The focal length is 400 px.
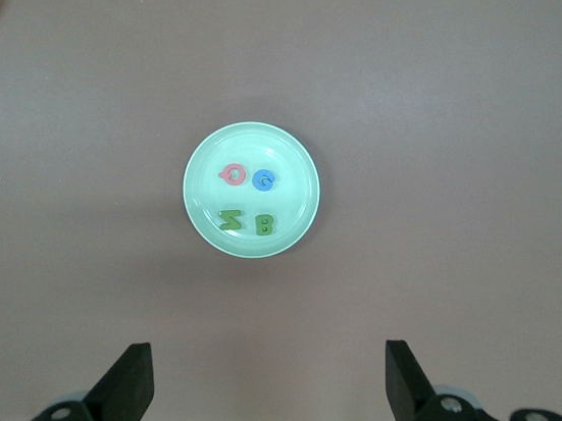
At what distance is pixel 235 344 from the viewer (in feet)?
2.106

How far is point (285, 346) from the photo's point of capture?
0.636 m

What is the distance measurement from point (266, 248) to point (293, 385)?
0.239 meters

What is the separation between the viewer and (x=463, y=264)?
1.944 ft

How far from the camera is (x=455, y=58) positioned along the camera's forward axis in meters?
0.545

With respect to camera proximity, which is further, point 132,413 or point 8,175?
point 8,175

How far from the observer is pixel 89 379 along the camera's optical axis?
67.2cm

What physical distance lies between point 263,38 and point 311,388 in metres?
0.550

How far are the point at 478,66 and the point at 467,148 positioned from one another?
11.5 centimetres

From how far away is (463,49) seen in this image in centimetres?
54.2

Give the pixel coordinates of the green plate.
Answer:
[298, 198]

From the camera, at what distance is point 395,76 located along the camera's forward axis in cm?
55.5

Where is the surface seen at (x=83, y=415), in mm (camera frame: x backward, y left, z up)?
(-105, 52, -54)

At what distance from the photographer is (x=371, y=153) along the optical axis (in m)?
0.576

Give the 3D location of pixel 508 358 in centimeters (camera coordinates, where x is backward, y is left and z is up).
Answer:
(-61.2, -36.1, -23.5)

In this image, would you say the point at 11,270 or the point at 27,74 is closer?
the point at 27,74

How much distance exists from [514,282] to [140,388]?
0.610 metres

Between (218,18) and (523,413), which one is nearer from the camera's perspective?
(523,413)
